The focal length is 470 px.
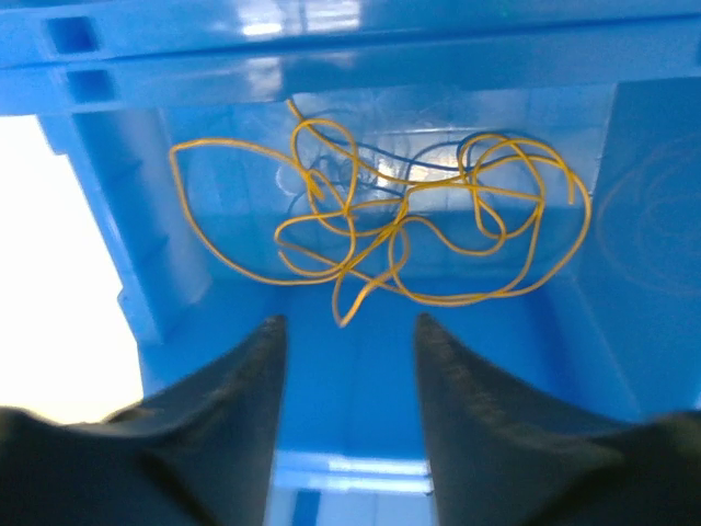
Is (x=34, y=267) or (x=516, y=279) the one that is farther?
(x=34, y=267)

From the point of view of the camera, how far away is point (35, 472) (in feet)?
0.115

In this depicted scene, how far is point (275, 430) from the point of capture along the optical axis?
0.114m

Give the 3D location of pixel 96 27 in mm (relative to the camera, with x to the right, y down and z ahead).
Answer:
(-55, -51, 102)

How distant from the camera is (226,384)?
0.090m

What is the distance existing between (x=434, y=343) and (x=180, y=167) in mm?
178

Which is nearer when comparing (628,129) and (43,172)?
(628,129)

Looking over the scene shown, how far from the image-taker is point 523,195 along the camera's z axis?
0.731 feet

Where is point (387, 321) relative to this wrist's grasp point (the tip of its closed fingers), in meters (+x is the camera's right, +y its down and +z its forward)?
(0.018, 0.010, 0.089)

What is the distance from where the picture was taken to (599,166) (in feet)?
0.697

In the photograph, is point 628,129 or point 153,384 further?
point 153,384

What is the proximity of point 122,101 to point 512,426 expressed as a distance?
4.24 inches

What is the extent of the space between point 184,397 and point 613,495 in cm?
6.9

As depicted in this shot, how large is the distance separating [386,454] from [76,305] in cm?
23.0

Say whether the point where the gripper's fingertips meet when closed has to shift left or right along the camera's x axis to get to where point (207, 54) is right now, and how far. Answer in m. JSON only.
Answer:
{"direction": "left", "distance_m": 0.031}

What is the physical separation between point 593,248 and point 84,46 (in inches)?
8.36

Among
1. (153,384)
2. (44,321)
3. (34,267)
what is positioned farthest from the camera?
(44,321)

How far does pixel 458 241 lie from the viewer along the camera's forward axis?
24.2cm

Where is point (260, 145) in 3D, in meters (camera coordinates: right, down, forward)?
(-0.043, -0.056, 0.228)

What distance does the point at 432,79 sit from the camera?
4.03 inches

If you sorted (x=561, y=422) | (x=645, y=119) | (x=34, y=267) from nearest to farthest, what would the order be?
1. (x=561, y=422)
2. (x=645, y=119)
3. (x=34, y=267)

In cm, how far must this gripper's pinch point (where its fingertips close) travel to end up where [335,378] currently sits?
7.0

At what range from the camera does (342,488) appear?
0.186 m

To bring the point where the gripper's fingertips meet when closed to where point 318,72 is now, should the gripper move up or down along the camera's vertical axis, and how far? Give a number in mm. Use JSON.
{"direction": "up", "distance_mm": 60}

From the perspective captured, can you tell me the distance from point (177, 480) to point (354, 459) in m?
0.138

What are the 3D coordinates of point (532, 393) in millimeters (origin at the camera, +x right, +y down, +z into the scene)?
(33, 23, 84)

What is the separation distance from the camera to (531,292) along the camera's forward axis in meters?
0.243
